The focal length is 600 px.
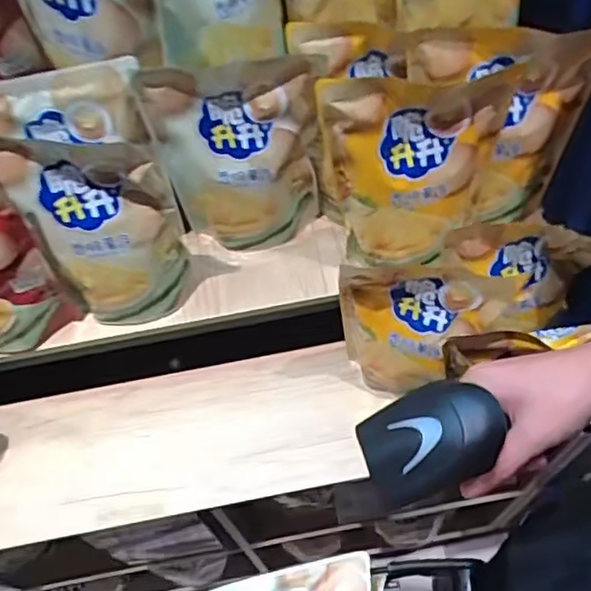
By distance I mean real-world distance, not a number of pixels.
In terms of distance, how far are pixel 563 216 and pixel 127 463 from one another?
26.23 inches

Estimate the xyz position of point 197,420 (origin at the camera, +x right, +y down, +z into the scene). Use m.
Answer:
(-0.135, 0.174, 0.831)

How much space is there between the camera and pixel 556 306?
759 mm

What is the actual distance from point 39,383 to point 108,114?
1.340 ft

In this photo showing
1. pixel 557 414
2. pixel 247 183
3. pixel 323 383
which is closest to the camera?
pixel 557 414

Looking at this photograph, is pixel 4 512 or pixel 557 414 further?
pixel 4 512

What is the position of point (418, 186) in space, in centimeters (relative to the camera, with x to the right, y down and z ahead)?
(13.6, -12.1, 66.6)

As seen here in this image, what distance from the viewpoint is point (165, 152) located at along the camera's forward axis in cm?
69.4

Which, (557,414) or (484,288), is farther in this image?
(484,288)

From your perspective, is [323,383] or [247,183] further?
[323,383]

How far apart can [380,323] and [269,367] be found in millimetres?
203

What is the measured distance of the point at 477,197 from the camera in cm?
75.1

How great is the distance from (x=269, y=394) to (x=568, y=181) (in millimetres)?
486

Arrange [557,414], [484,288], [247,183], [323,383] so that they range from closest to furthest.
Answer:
1. [557,414]
2. [484,288]
3. [247,183]
4. [323,383]

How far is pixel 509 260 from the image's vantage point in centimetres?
69.1

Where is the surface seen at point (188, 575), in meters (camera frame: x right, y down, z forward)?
(-0.207, 0.538, 1.146)

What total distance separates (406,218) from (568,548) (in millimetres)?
378

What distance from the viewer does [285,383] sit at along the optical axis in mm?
844

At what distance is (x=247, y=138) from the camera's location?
0.690 m

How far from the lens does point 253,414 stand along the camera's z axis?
826mm

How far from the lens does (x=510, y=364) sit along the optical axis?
42.7cm

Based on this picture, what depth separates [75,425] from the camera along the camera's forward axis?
2.758 feet

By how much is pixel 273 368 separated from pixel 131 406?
20.7cm
